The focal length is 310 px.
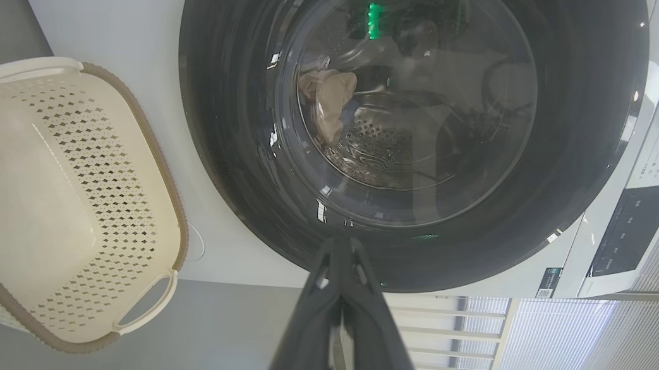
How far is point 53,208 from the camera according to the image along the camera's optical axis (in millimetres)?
427

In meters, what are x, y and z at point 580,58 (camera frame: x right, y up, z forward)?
(0.217, 0.110, 0.248)

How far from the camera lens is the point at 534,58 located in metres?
0.275

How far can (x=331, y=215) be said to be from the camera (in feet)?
1.340

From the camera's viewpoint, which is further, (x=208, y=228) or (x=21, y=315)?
(x=208, y=228)

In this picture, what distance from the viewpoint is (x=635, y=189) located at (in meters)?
0.320

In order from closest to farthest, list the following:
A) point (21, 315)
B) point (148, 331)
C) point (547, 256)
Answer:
point (21, 315) < point (547, 256) < point (148, 331)

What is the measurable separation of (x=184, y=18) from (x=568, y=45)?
35.9 cm

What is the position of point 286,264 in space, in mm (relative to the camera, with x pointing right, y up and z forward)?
(-68, -130, 502)

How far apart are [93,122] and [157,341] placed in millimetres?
407

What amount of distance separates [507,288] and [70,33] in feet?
2.194

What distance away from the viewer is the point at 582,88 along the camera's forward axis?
0.842ft

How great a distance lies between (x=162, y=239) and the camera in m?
0.468

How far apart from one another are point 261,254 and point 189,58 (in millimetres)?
302

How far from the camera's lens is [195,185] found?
462mm

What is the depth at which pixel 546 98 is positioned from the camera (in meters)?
0.285

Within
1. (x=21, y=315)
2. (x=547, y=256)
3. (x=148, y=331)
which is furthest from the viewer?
(x=148, y=331)

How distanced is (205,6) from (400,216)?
12.29 inches

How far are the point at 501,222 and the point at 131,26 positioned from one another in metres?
0.485

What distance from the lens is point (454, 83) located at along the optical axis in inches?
13.11

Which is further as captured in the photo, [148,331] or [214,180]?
[148,331]

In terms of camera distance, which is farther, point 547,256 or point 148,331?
point 148,331

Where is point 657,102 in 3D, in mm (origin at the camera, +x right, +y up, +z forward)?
(323, 82, 272)
